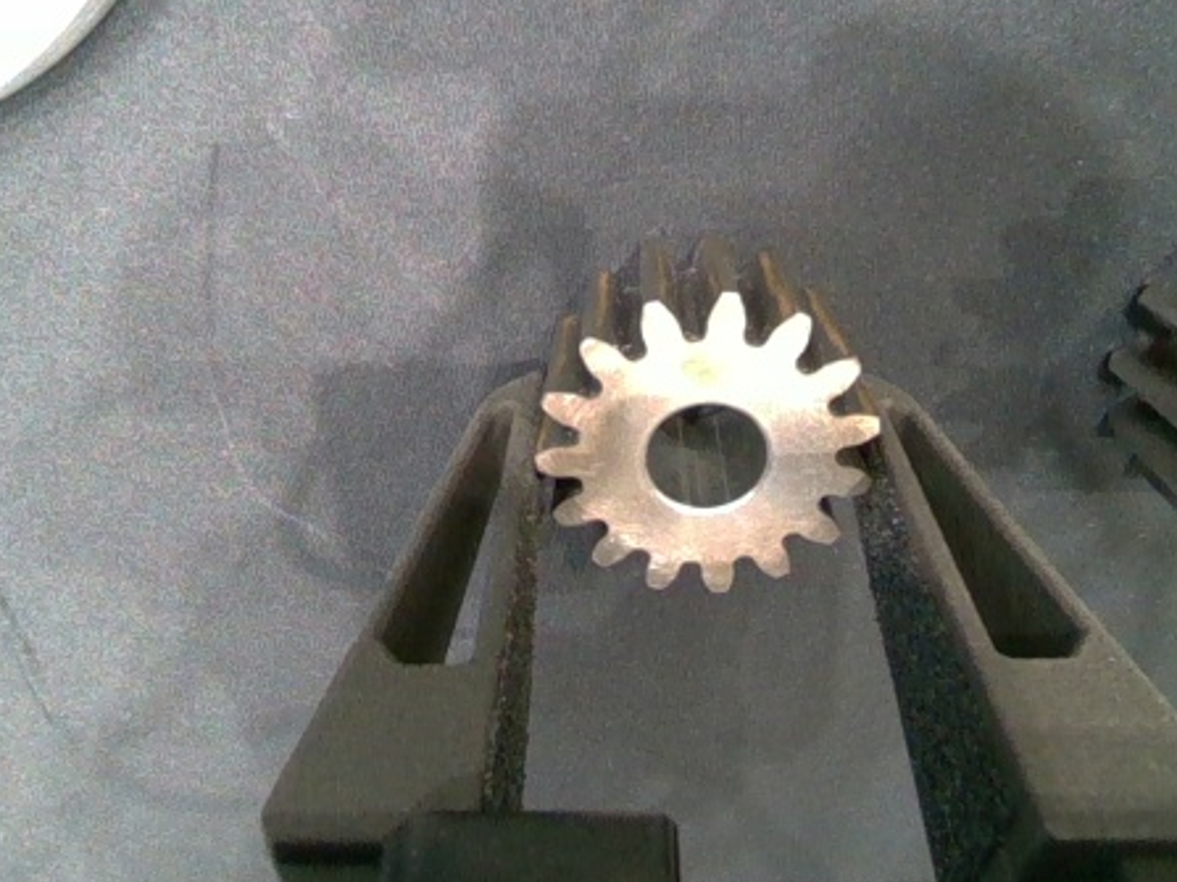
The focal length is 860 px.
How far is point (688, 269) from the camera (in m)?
0.114
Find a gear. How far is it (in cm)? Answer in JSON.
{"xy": [714, 372], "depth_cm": 9.6}
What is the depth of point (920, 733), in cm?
8.9
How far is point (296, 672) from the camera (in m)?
0.156
